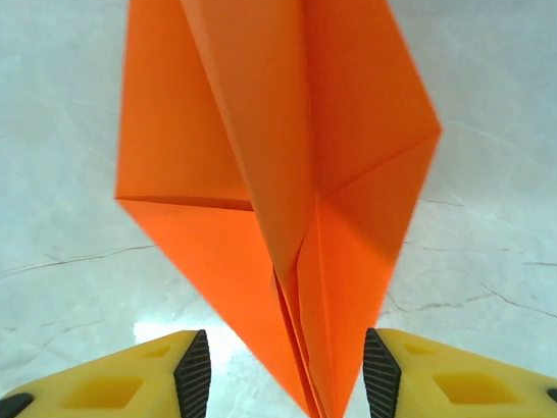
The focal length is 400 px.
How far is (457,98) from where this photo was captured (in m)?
0.138

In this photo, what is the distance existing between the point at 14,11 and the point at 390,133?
141 mm

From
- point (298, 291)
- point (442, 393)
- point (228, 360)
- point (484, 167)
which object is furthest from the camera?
point (228, 360)

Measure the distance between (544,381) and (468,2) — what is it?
11.9cm

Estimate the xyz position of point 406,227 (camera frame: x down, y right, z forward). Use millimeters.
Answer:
(6, 38, 119)

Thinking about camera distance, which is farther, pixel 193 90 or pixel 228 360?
pixel 228 360

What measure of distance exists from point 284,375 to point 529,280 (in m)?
0.100

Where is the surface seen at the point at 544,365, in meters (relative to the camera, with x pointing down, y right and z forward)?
(0.061, 0.103, 0.155)

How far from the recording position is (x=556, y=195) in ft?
0.465

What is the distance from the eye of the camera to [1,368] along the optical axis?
17.4 centimetres

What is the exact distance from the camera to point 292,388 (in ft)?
0.527

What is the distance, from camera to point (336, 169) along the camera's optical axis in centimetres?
12.6

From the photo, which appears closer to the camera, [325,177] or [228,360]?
[325,177]

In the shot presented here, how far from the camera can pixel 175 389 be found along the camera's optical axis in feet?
0.230

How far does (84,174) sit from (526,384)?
15.1 cm

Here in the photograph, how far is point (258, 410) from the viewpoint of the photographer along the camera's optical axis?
0.169 m

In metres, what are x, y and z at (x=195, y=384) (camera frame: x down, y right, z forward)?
(0.036, -0.017, 0.083)

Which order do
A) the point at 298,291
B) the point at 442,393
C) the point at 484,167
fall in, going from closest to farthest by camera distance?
the point at 442,393 → the point at 298,291 → the point at 484,167

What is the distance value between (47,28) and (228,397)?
0.524 feet

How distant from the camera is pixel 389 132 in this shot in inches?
4.42

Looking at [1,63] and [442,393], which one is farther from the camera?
[1,63]

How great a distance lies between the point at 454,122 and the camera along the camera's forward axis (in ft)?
0.457

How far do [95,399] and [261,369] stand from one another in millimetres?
107
